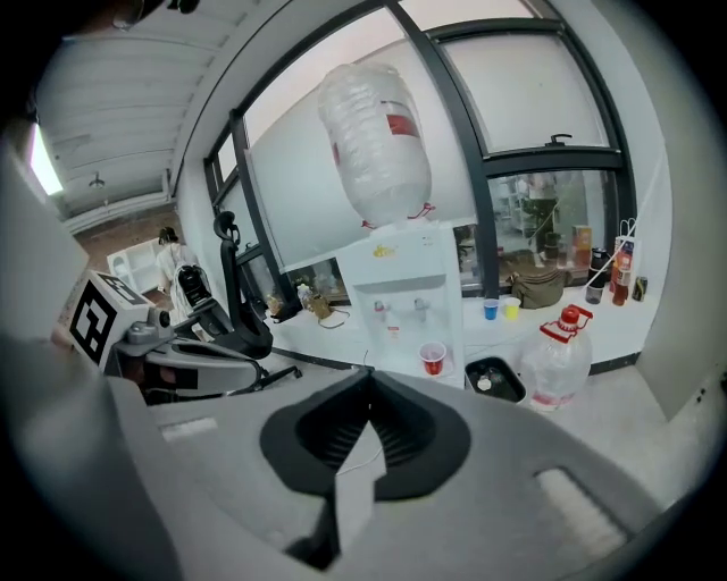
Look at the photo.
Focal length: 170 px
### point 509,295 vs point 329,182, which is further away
point 329,182

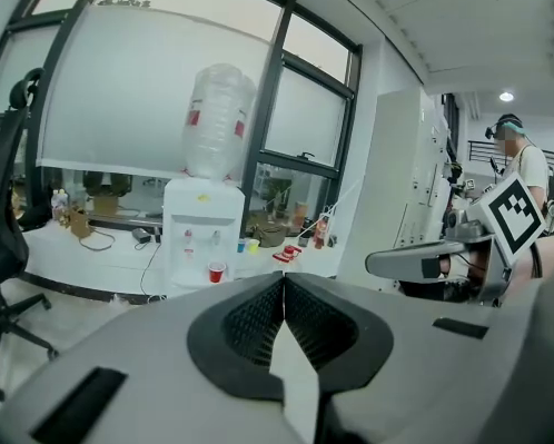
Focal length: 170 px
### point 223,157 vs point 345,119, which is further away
point 345,119

